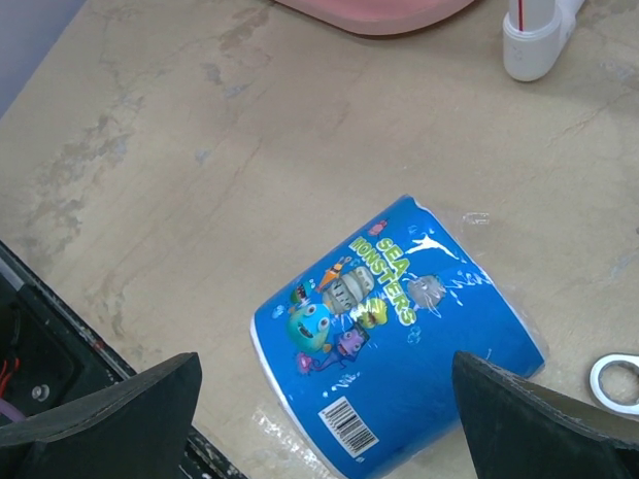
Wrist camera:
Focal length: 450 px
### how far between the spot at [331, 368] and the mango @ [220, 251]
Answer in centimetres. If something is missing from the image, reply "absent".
absent

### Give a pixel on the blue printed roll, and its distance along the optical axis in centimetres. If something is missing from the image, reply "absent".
[394, 335], 18.1 centimetres

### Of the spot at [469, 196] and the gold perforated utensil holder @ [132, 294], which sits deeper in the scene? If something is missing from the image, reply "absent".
absent

